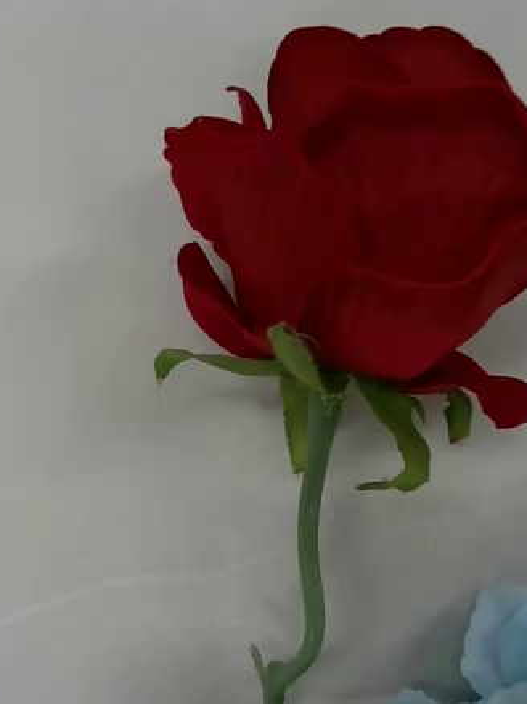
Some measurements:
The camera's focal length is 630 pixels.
**Depth reading at the point at (x=466, y=24)?
1) 17.1cm 2) 4.7cm 3) 9.0cm**
1)

**Depth of the point at (x=436, y=646) from the viewer?
1) 8.6cm 2) 4.3cm 3) 17.3cm**
3)

**How far is the point at (x=489, y=531) from where the picture was taken?
1) 8.0cm 2) 17.2cm 3) 11.7cm**
2)

**Less than 40cm between the lens and the point at (x=13, y=135)?
1) Yes 2) No**
1)

**So how far away from us is the point at (x=489, y=646) in this picture?
1) 8.4cm 2) 17.2cm**
2)

**How much further from the camera does the point at (x=388, y=2) appear to be than the point at (x=408, y=266)?
1) 5.3cm 2) 2.7cm**
1)

